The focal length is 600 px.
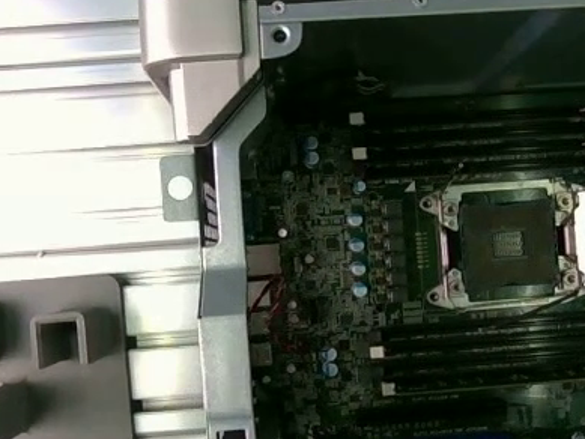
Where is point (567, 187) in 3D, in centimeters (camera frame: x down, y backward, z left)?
(-1.9, -35.5, -16.6)

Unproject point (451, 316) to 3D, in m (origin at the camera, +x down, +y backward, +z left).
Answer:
(0.058, -0.352, -0.096)

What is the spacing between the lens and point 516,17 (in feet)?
0.74

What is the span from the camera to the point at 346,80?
31.7 cm

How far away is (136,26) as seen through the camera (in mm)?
382

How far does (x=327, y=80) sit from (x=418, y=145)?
7.7cm

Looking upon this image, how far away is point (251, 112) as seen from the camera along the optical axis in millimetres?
224

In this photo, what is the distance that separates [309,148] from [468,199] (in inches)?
3.93

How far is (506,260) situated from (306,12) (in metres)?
0.21

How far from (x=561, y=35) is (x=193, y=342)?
0.26 m

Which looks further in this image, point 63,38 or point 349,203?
point 63,38

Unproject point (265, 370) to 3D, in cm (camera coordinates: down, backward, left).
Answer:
(8.8, -34.4, 1.6)

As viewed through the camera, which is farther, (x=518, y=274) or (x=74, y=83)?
(x=74, y=83)

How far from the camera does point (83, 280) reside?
369mm

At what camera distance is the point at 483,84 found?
0.35 meters

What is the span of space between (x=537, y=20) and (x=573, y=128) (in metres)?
0.15

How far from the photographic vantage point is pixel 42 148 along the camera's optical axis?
0.38m

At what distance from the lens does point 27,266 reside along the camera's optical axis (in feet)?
1.22

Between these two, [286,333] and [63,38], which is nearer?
[286,333]

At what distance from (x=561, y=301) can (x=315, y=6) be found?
0.768ft

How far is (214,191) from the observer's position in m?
0.22
